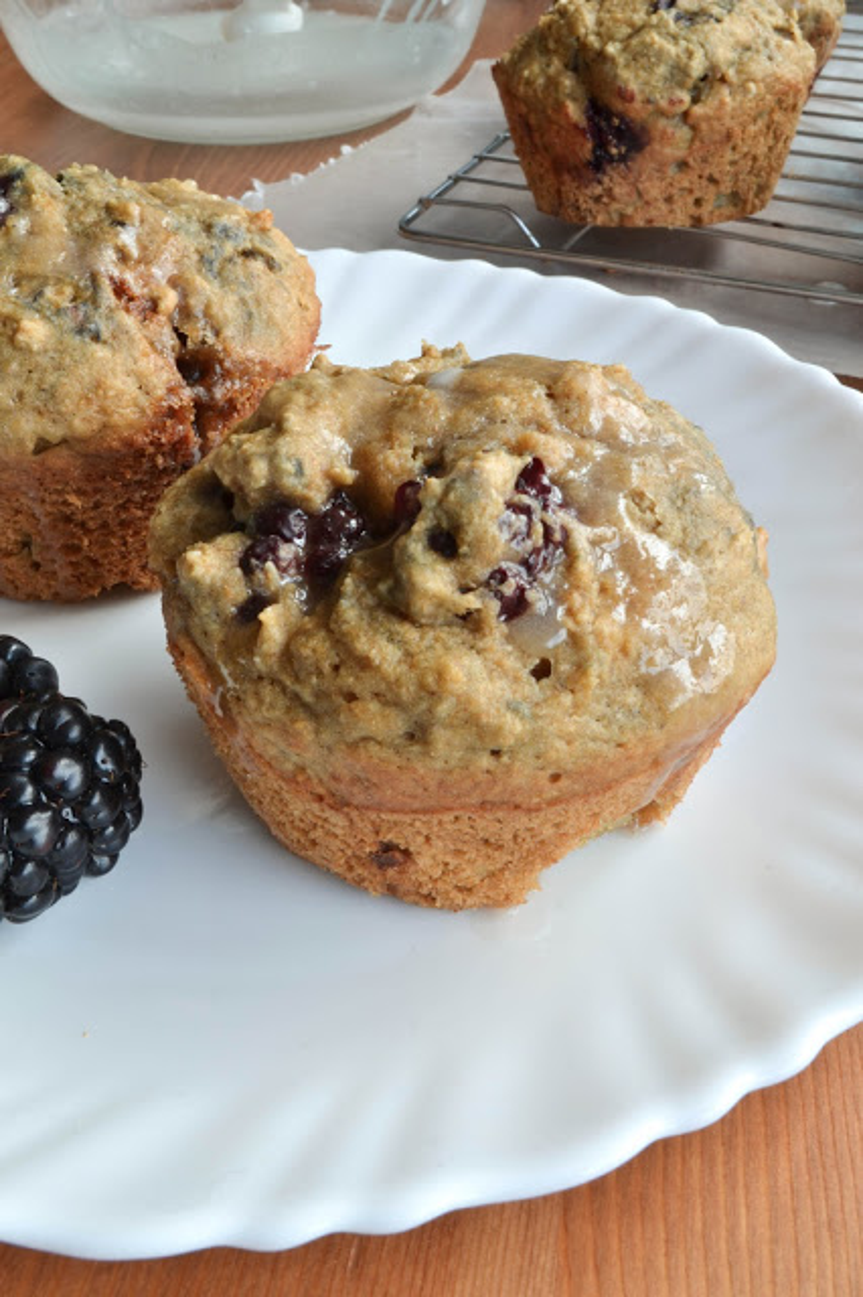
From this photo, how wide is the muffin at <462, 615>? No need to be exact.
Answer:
7 centimeters
